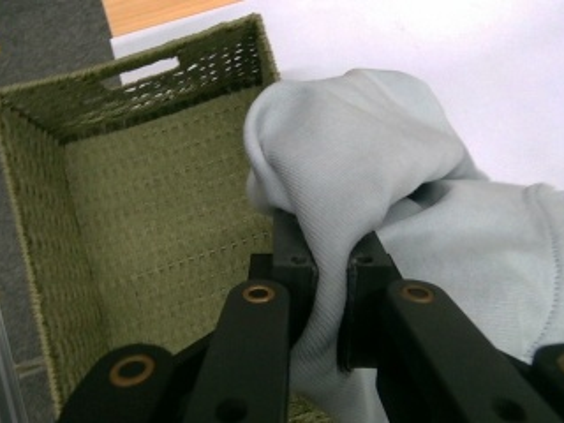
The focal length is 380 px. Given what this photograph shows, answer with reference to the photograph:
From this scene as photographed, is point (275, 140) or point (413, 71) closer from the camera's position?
point (275, 140)

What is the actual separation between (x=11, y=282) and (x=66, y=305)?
3.128 feet

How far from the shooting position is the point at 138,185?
0.441 metres

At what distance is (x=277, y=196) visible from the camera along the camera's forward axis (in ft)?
0.343

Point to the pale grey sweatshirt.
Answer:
(397,212)

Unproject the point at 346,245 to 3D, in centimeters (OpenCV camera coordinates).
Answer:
(1.5, 0.8, 8.9)

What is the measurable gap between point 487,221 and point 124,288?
1.307ft

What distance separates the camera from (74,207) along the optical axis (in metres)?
0.436

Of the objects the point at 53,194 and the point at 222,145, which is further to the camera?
the point at 222,145

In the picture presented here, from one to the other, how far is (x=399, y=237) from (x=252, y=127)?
57mm

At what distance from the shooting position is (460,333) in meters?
0.062

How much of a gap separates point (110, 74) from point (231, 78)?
0.133m

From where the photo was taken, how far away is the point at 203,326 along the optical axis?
42.4cm

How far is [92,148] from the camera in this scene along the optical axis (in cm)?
44.6

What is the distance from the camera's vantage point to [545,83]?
47.8 cm

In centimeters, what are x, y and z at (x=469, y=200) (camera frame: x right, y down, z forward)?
(6.3, -0.4, 12.8)

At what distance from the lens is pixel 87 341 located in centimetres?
37.2

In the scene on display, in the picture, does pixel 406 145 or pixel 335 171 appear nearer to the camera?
pixel 335 171
